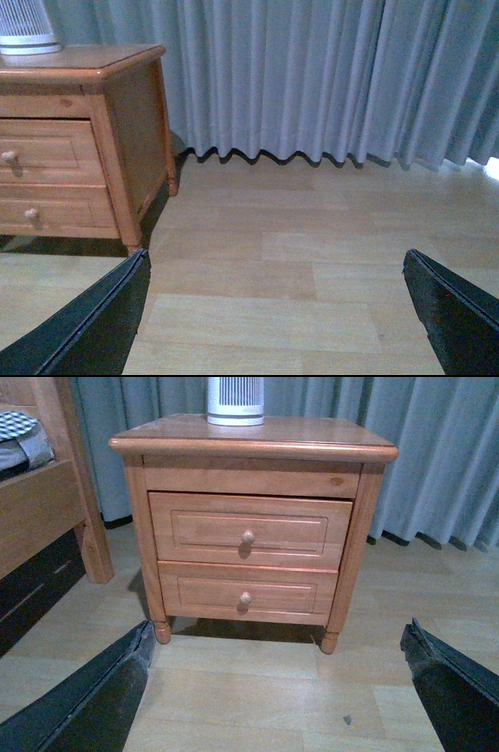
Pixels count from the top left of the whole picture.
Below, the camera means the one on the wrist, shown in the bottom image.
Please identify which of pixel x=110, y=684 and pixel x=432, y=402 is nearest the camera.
pixel x=110, y=684
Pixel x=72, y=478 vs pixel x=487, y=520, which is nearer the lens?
pixel x=72, y=478
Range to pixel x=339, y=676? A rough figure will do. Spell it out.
sixty-nine centimetres
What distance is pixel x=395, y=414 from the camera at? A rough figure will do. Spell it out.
one hundred one centimetres
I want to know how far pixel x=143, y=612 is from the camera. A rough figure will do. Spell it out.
eighty-five centimetres
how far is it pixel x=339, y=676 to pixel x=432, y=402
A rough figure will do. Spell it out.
ninety-four centimetres
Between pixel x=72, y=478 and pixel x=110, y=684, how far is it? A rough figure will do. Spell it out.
eighty-five centimetres
